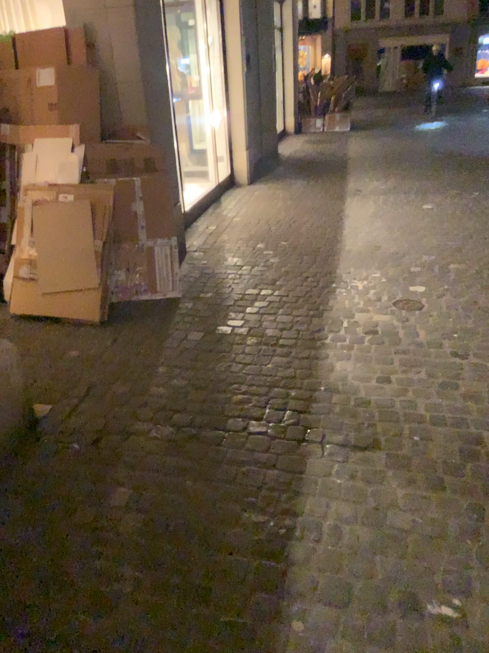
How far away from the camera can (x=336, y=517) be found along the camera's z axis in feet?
5.91

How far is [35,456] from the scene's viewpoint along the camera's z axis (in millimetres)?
2150

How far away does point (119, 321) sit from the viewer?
3354 mm

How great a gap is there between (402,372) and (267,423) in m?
0.78

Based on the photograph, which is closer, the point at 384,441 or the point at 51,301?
the point at 384,441

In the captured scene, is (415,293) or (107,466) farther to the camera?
(415,293)

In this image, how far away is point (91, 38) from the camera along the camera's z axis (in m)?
3.59

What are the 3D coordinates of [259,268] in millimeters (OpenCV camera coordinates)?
(126, -396, 4172)

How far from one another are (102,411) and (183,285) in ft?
5.25

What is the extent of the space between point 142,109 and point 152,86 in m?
0.17

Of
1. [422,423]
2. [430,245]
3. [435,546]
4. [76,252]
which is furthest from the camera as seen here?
[430,245]

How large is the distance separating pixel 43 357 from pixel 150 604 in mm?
1708

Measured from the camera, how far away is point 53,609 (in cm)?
152

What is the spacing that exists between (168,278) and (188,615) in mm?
2493

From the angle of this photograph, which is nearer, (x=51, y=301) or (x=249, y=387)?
(x=249, y=387)

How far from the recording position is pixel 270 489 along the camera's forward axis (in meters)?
1.94

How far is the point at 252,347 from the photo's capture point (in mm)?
2975

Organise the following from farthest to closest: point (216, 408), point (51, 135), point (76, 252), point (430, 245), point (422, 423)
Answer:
1. point (430, 245)
2. point (51, 135)
3. point (76, 252)
4. point (216, 408)
5. point (422, 423)

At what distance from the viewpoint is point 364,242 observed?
468cm

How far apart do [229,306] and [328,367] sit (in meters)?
1.00

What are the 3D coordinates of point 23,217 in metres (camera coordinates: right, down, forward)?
(-1.38, -0.64, 3.40)

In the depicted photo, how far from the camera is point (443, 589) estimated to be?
1532 mm

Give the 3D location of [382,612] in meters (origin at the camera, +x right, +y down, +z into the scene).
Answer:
(0.38, 0.79, 1.47)
